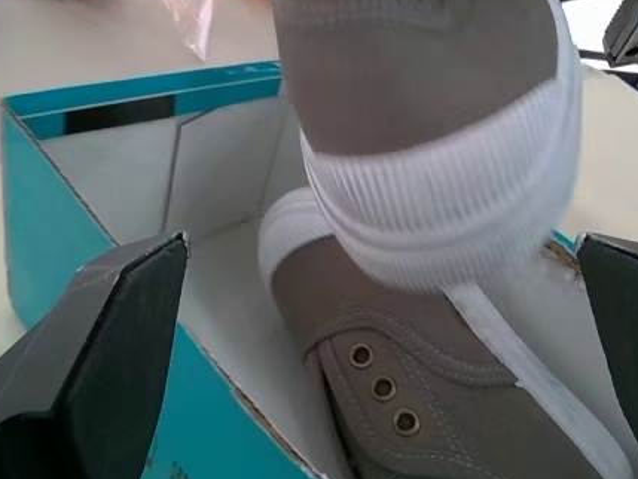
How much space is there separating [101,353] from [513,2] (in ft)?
0.345

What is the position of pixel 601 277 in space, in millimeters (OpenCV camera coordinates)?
(46, 6, 94)

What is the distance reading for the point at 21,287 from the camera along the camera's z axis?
211 millimetres

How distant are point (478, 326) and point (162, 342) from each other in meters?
0.134

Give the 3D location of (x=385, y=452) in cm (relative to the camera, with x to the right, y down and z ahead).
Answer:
(2.2, 6.9, 19.1)

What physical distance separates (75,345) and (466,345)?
0.150m

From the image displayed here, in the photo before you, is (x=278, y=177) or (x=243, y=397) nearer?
(x=243, y=397)

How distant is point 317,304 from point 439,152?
106 millimetres

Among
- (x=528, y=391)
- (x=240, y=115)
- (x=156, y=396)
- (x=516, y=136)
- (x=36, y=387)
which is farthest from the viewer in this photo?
(x=240, y=115)

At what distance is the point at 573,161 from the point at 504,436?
0.330ft

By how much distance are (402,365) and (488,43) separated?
11.3 cm

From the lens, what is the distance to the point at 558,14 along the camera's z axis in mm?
120

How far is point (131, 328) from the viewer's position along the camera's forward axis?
0.077 metres

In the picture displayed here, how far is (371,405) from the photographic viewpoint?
194 mm

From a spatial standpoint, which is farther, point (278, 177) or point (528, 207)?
point (278, 177)

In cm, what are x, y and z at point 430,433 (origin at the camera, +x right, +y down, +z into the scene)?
(3.6, 6.3, 18.9)

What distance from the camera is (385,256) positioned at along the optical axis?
0.128 m

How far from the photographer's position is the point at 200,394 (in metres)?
0.134

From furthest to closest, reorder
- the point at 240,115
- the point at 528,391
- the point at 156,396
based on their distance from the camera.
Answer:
the point at 240,115
the point at 528,391
the point at 156,396

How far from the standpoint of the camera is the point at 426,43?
117mm

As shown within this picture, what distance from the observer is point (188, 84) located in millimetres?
220

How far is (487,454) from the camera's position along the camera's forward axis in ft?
0.607

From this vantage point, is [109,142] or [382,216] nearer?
[382,216]
